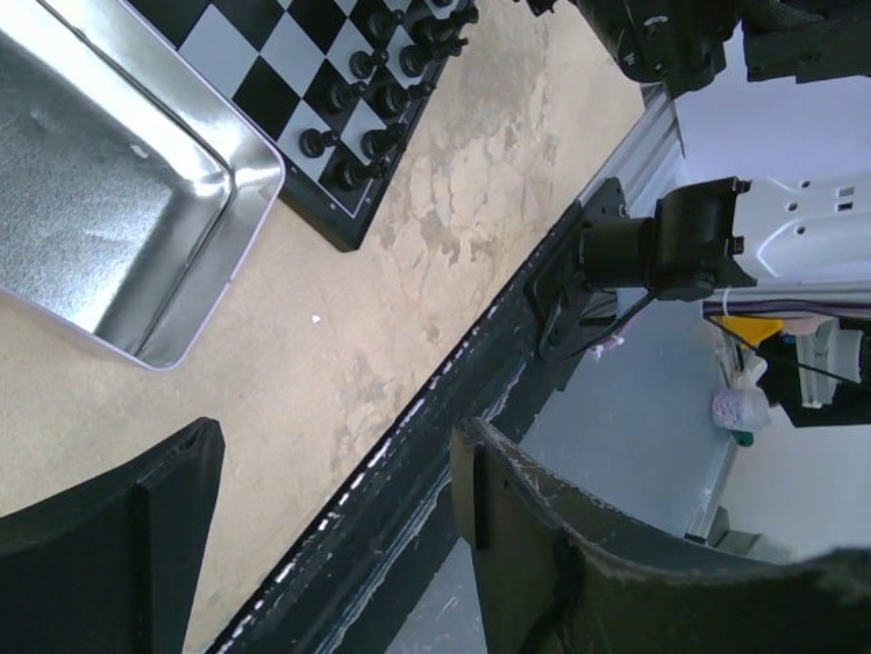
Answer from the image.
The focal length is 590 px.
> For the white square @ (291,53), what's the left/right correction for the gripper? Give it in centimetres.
It's 3.6 centimetres left.
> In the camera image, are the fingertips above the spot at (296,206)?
No.
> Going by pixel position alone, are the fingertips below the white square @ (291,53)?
Yes.
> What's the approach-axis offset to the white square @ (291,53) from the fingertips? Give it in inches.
9.4 inches.
